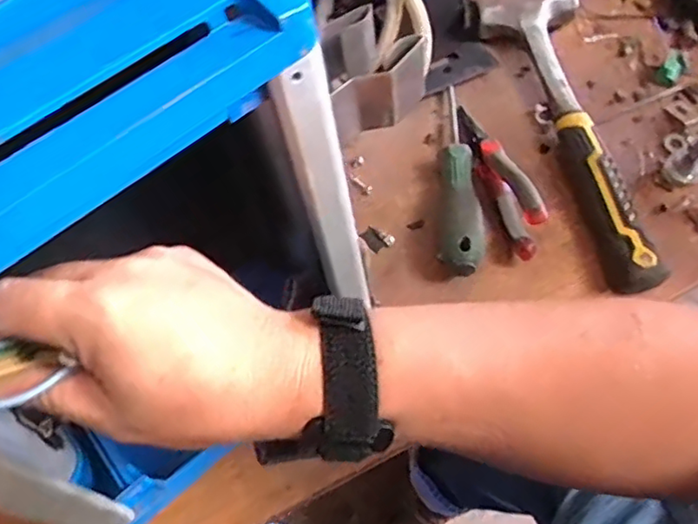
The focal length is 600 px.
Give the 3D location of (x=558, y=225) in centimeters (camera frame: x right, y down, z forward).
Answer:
(16.0, -2.8, 46.1)

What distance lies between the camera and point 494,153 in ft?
1.524

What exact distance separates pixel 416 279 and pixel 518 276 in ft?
0.246

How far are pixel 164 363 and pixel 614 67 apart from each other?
0.492m

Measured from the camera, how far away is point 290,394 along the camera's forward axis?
9.07 inches

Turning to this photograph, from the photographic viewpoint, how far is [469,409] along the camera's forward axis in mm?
242

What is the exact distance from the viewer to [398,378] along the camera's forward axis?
0.240 metres

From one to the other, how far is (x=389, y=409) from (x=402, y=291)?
0.215m

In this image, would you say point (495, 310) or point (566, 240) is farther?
point (566, 240)

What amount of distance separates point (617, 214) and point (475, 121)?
5.45 inches

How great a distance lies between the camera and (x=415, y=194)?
0.487m

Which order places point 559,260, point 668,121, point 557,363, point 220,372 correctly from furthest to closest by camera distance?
point 668,121 > point 559,260 > point 557,363 > point 220,372

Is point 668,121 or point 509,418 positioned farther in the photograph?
point 668,121

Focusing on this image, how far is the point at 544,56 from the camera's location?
1.701 ft

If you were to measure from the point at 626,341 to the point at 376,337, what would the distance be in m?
0.105

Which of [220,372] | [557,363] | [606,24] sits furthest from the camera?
[606,24]

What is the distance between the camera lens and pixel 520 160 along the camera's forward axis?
48.1 centimetres

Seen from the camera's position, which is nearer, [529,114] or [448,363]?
[448,363]

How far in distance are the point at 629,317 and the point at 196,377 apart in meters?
0.181

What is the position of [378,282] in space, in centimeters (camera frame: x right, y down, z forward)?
(2.3, 1.5, 45.4)

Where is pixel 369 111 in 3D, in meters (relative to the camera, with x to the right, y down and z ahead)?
(0.010, -0.072, 0.286)

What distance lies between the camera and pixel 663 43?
53.2 cm

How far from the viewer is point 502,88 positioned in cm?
52.2
